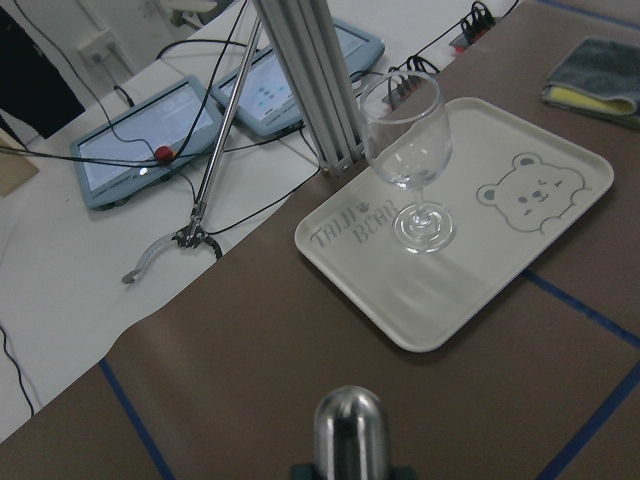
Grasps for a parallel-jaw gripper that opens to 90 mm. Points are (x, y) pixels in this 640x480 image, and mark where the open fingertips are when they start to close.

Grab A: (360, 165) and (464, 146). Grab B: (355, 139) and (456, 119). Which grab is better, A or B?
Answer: B

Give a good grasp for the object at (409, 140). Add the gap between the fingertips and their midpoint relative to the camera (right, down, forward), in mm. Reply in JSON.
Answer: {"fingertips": [[355, 138], [452, 117]], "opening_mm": 90, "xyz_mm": [77, -107, 435]}

